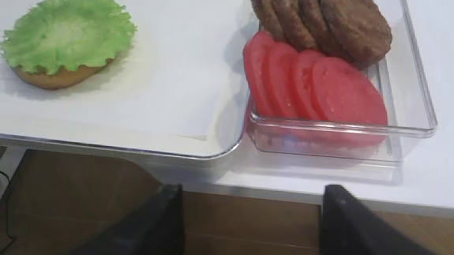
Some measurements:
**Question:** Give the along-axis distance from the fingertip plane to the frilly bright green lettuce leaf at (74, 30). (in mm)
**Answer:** 267 millimetres

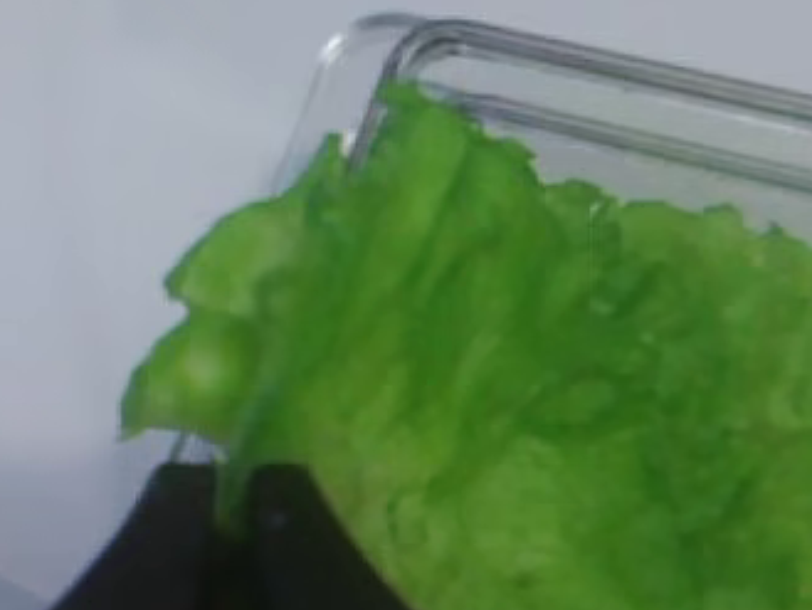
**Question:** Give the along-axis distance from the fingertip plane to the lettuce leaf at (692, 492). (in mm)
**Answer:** 44 millimetres

